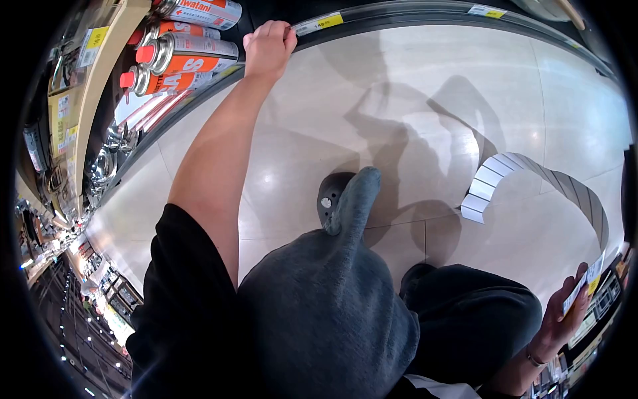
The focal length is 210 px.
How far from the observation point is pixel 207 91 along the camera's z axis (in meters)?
0.327

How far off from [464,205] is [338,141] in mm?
345

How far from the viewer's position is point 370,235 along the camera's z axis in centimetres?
52.2

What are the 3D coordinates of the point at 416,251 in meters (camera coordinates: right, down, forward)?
(0.250, 0.153, 0.521)

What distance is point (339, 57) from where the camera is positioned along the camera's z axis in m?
0.343

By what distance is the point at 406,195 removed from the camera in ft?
1.478

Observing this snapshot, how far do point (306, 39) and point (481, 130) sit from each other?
400 millimetres

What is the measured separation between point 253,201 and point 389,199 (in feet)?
1.195

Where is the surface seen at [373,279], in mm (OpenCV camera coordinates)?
(41, 72, 165)

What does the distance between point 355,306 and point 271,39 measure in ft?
1.057

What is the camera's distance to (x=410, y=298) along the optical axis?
49.3 centimetres

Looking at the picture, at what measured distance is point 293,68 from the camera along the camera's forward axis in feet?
1.218

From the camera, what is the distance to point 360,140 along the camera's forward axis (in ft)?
1.357

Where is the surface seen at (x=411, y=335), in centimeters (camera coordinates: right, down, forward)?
(7.1, 11.7, 13.2)

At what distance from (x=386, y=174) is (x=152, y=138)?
65.4 centimetres

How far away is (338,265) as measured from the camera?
0.449ft

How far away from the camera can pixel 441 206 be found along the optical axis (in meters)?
0.442

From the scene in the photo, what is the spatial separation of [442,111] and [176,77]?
508 millimetres
